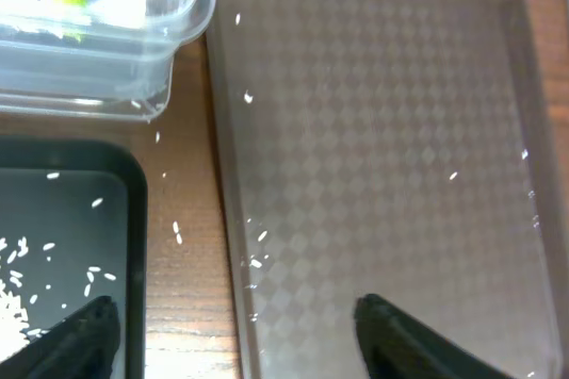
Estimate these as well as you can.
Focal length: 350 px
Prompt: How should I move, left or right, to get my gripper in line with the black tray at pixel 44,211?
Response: left

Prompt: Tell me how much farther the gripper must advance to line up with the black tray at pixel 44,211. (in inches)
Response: 4.0

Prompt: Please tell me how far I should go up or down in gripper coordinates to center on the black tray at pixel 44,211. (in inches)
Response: down by 1.0

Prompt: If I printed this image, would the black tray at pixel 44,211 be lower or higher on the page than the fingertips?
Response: higher

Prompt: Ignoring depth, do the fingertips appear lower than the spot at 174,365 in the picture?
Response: no

